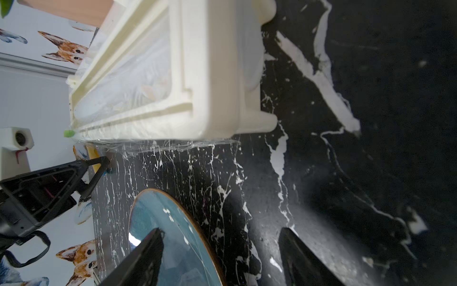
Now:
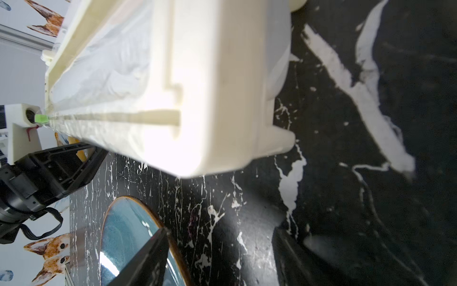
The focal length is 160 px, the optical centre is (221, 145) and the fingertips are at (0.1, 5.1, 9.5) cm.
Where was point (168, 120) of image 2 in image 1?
[186, 108]
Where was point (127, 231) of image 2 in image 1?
[152, 220]
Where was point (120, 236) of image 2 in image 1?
[144, 227]
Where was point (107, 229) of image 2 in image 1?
[133, 222]
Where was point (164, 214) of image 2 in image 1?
[181, 202]
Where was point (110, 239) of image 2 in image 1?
[136, 231]
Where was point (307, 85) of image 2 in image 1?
[283, 77]
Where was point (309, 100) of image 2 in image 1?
[285, 89]
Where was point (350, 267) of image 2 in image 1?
[327, 210]
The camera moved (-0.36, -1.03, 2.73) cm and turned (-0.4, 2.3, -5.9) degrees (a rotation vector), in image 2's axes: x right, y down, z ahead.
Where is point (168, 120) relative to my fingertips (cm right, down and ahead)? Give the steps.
In image 1: (186, 108)
Lens distortion: small, but non-square pixels can throw off triangulation
Depth by eye ≈ 4.6 cm
Right of the camera = (x − centre x) × depth ÷ focal length = (168 − 221) × 4.6 ÷ 160 = -1.5 cm
Down from the camera = (y − centre y) × depth ÷ focal length = (120 − 145) × 4.6 ÷ 160 = -0.7 cm
From the fingertips = (right, down, depth) − fingertips = (-1.5, -0.7, 4.6) − (0.1, 5.1, 9.5) = (-1.6, -5.8, -4.9) cm
If I closed now, would that point be between the fingertips? no
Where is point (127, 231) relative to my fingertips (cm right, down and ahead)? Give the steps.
In image 1: (152, 220)
Lens distortion: small
With the camera's turn undone = (152, 220) rotated by (0.4, -2.3, 5.9) degrees = (137, 212)
Parallax in y = 212 − 231 = -19 px
Pixels from centre = 212 − 145 = 67 px
Depth = (focal length × move down − pixels from centre × move ahead) ÷ parallax = (160 × (-1.03) − 67 × 2.73) ÷ (-19) = (-164.8 − 182.91) ÷ (-19) = -347.71 ÷ (-19) = 18.3 cm
Right of the camera ≈ -10.7 cm
Down from the camera ≈ 9.2 cm
From the fingertips = (right, down, depth) − fingertips = (-10.7, 9.2, 18.3) − (0.1, 5.1, 9.5) = (-10.8, 4.1, 8.8) cm
If I closed now, would that point be between the fingertips? no
